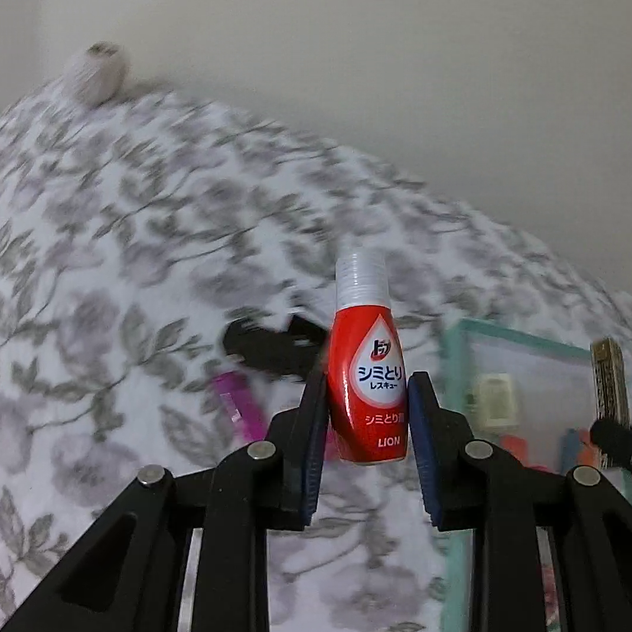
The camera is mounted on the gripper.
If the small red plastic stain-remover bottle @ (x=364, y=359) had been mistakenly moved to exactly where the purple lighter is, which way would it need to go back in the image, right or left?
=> right
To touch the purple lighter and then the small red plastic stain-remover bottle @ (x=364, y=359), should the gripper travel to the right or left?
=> right
